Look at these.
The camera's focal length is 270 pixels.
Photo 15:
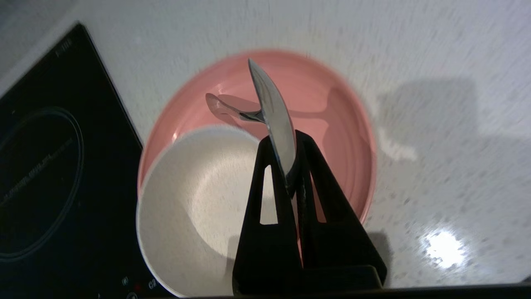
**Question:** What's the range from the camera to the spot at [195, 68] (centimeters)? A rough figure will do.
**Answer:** 30 cm

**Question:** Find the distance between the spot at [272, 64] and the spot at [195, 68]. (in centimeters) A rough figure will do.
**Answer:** 10 cm

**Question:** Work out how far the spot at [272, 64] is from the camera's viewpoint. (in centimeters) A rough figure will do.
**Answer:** 24 cm

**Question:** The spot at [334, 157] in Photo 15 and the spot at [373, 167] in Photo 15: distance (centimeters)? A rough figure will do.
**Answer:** 3 cm

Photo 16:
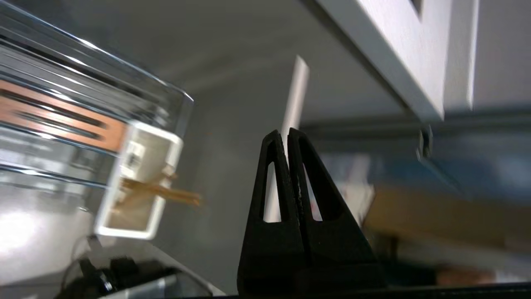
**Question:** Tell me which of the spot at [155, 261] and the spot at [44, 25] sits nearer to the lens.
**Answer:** the spot at [44, 25]

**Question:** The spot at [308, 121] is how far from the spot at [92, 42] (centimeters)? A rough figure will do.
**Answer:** 57 cm

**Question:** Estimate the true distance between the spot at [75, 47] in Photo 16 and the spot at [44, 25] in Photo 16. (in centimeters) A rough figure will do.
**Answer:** 7 cm

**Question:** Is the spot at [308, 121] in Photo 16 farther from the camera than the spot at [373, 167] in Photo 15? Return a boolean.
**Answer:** true

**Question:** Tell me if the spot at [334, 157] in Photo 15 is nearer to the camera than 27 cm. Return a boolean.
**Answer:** true

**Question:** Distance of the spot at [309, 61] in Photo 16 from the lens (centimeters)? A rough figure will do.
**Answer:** 48 cm

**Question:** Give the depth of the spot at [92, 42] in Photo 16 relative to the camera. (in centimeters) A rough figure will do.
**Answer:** 58 cm

